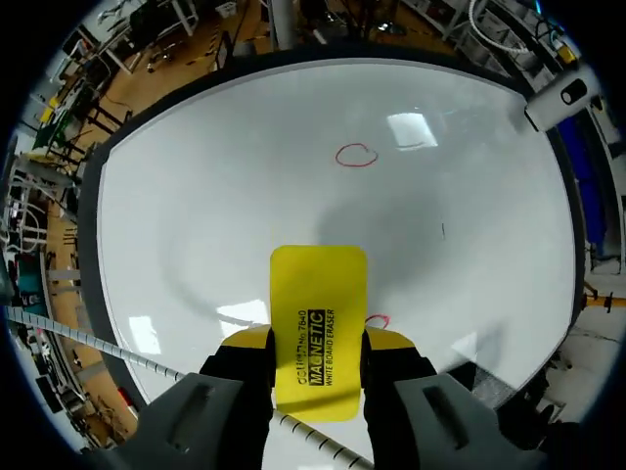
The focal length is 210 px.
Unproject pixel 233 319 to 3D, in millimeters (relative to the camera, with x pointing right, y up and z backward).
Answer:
(-79, -75, -171)

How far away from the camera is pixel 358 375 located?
86 mm

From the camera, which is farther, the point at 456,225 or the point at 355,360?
the point at 456,225

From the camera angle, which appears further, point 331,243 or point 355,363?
point 331,243

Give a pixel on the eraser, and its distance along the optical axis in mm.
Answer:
(319,294), 92 mm

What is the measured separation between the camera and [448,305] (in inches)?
6.68

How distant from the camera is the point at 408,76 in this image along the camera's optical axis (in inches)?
7.40

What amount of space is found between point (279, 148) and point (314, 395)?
0.196 metres

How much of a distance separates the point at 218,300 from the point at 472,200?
0.923ft

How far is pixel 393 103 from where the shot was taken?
185mm

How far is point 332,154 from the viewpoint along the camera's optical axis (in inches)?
7.10

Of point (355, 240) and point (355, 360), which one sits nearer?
point (355, 360)

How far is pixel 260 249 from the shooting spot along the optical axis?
0.575 ft

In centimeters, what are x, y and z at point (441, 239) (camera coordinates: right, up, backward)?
(12.0, 0.0, -17.4)

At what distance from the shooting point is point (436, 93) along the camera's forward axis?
0.611 ft

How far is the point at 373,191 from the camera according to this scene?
17.8 cm

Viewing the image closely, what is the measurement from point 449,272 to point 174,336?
0.979 feet

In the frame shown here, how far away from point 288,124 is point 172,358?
0.293 metres
